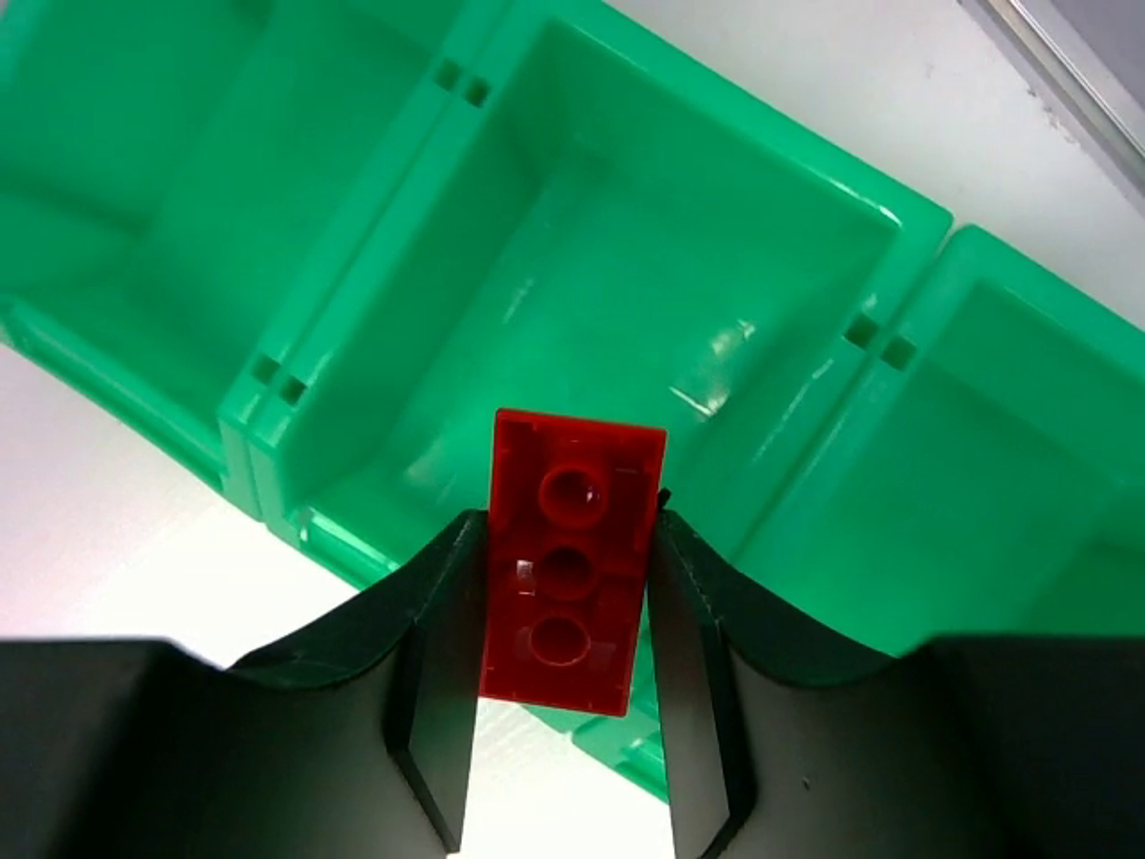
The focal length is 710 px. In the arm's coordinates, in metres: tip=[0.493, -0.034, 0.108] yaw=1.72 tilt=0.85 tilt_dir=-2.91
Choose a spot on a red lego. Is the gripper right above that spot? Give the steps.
Red lego: at (564, 559)
Going straight down, the gripper lands at: (566, 525)
Gap right in the image ≈ 0.001 m
Gap up in the image ≈ -0.005 m
Image right, in the arm's axes = (cos(yaw), sin(yaw)) = (cos(1.72), sin(1.72)) = (-0.149, 0.989)
Image up, in the arm's axes = (-sin(yaw), cos(yaw)) = (-0.989, -0.149)
Move = gap right * image right + gap up * image up = 0.001 * (-0.149, 0.989) + (-0.005) * (-0.989, -0.149) = (0.005, 0.002) m
Goal = tip + move = (0.493, -0.034) + (0.005, 0.002) = (0.498, -0.032) m
Distance to move = sqrt(0.005^2 + 0.002^2) = 0.005 m
Lined up (within 0.02 m)? 0.005 < 0.02, so yes
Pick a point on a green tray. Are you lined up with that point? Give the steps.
Green tray: at (591, 305)
Going straight down, the gripper lands at: (566, 525)
Gap right in the image ≈ -0.001 m
Gap up in the image ≈ 0.063 m
Image right, in the arm's axes = (cos(yaw), sin(yaw)) = (cos(1.72), sin(1.72)) = (-0.149, 0.989)
Image up, in the arm's axes = (-sin(yaw), cos(yaw)) = (-0.989, -0.149)
Move = gap right * image right + gap up * image up = -0.001 * (-0.149, 0.989) + 0.063 * (-0.989, -0.149) = (-0.062, -0.010) m
Goal = tip + move = (0.493, -0.034) + (-0.062, -0.010) = (0.431, -0.044) m
Distance to move = sqrt((-0.062)^2 + (-0.010)^2) = 0.063 m
Lined up (within 0.02 m)? 0.063 >= 0.02, so no
